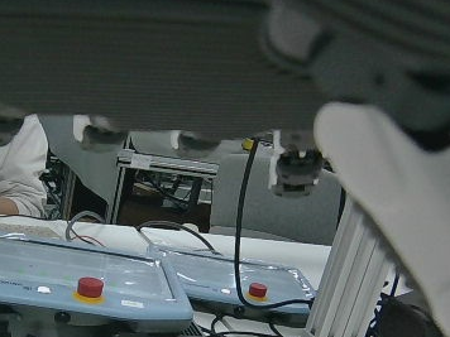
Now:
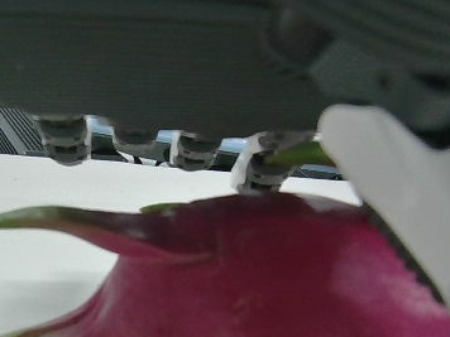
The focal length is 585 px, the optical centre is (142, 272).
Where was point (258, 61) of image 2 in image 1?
on the gripper
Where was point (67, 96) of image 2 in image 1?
on the gripper
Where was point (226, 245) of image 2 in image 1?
out of view
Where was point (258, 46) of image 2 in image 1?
on the gripper
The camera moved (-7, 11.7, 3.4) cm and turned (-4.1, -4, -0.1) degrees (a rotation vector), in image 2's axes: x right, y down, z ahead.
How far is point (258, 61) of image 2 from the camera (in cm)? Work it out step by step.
Match in image 1: it moves with the camera, so can't triangulate
Depth by eye ≈ 8.6 cm
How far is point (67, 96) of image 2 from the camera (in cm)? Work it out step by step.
Match in image 1: it moves with the camera, so can't triangulate
Depth by eye ≈ 9.9 cm
